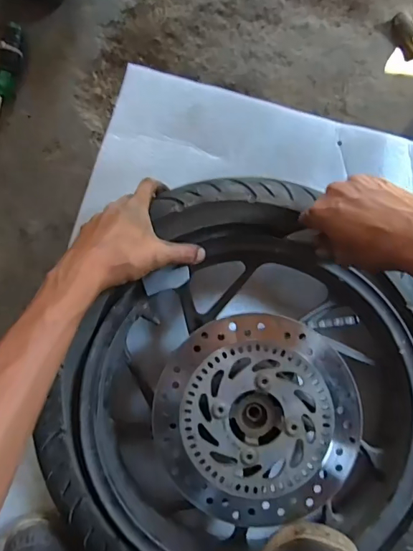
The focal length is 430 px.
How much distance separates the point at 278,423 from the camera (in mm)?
486

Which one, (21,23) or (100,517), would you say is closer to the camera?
(100,517)

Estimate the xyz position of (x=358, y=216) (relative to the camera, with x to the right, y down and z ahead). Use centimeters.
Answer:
(13.2, -5.4, 38.5)

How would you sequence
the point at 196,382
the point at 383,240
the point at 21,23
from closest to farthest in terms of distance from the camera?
1. the point at 383,240
2. the point at 196,382
3. the point at 21,23

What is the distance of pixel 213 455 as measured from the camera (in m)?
0.48

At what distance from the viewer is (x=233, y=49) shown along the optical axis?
60.2 cm

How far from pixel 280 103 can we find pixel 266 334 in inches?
12.95

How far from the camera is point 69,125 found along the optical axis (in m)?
0.58

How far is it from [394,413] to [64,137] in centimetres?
54.0

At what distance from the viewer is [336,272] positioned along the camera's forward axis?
504 mm

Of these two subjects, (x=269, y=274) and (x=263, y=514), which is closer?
(x=263, y=514)

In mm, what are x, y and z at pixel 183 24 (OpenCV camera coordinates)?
(-34, -367, 593)

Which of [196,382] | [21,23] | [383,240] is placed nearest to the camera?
[383,240]

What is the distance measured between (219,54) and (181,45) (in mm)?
57

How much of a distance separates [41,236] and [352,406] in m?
0.43

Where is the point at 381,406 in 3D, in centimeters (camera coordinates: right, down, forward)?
(20.1, 14.7, 53.8)

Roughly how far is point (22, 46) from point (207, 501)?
2.028ft

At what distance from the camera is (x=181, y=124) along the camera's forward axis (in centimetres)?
58.2

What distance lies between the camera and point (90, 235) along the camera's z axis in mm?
429

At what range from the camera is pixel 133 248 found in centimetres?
42.4

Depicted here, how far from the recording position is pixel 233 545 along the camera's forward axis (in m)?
0.53

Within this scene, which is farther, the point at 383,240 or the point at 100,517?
the point at 100,517

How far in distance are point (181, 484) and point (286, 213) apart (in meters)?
0.31
